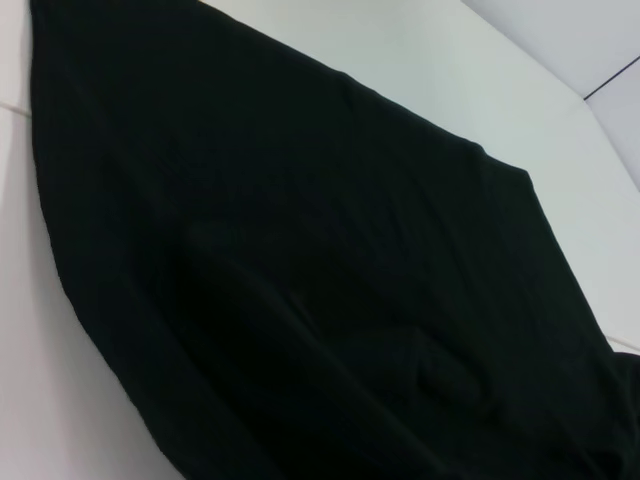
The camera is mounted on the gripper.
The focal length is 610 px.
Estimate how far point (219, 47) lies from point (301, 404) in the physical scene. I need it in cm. ~25.6 centimeters.
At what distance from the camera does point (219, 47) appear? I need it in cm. ~42.0 centimeters.
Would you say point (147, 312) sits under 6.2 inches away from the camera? No.
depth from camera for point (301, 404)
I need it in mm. ~286 millimeters.
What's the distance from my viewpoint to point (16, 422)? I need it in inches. ~8.4 inches.
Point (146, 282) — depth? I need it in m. ~0.274 meters.
